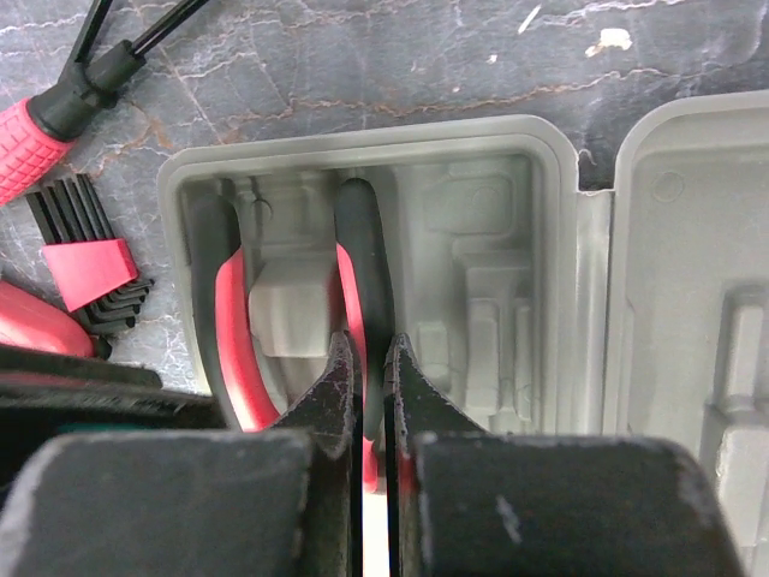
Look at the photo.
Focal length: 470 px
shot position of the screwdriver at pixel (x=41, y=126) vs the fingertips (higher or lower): Higher
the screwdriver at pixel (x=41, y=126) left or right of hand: Left
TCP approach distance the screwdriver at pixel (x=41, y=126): 6.3 cm
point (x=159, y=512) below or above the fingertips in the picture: Below
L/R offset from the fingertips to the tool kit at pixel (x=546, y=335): 4.8 cm right
